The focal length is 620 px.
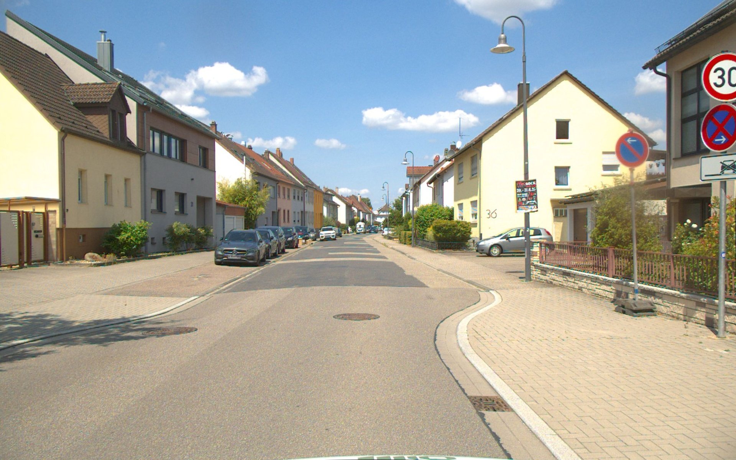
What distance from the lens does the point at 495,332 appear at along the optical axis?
8998mm

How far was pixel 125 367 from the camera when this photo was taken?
7.24 m

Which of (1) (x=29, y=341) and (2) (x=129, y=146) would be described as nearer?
(1) (x=29, y=341)

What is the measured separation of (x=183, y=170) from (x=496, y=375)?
35967 millimetres

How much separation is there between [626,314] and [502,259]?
18.5 metres

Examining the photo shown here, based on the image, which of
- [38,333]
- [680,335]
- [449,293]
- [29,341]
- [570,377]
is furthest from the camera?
[449,293]

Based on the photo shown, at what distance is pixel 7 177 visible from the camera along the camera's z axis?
2436cm

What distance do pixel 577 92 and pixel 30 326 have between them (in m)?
34.4

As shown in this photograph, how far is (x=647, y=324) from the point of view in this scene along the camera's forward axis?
9.50m

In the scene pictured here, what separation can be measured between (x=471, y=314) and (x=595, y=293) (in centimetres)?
357

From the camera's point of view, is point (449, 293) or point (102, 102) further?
point (102, 102)

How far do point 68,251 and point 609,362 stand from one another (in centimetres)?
2351

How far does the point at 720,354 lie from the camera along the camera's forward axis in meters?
7.25

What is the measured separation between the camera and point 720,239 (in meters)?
9.76

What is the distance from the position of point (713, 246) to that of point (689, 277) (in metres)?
0.61

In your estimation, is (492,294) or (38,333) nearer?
(38,333)

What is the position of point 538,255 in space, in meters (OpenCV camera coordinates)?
(4.60, 0.79, 17.31)

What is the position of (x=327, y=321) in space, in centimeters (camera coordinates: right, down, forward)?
(-77, 151, 1031)

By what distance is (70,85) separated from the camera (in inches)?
1289

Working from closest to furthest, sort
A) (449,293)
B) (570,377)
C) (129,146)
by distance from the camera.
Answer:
(570,377) → (449,293) → (129,146)

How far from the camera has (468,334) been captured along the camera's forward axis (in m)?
9.00

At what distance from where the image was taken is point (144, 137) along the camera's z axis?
3372 centimetres

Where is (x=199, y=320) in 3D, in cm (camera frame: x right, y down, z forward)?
(-311, 160, 1103)
